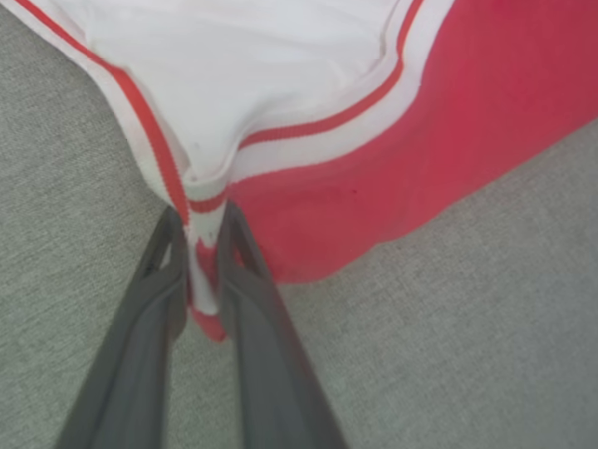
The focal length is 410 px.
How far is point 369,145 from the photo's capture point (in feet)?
0.508

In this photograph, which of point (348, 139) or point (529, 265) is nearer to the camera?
point (348, 139)

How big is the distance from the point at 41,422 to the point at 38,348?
0.025 meters

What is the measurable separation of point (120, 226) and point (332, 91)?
91 millimetres

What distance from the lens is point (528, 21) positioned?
0.605 feet

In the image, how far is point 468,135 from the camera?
17.3 centimetres

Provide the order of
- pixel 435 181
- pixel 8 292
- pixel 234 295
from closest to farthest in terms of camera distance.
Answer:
1. pixel 234 295
2. pixel 8 292
3. pixel 435 181

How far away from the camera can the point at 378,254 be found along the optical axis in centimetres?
16.8

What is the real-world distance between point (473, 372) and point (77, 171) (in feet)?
0.571

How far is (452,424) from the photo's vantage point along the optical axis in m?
0.179

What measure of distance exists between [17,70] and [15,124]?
2.2cm

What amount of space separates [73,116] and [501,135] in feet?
0.559

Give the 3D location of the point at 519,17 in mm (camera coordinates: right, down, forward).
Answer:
(94, -89, 183)

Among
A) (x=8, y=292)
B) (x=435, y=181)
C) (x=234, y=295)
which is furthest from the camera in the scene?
(x=435, y=181)

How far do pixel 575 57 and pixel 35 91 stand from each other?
22.7 centimetres

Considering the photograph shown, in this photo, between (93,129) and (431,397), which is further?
(431,397)

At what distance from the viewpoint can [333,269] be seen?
0.161m

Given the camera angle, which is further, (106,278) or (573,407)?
(573,407)

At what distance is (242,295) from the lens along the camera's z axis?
76 millimetres

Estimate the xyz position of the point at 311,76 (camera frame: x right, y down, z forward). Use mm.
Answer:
(4, -53, 144)

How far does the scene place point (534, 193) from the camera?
0.620ft

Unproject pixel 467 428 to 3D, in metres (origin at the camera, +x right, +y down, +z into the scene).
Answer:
(0.065, 0.080, 0.181)

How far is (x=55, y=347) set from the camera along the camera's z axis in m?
0.133
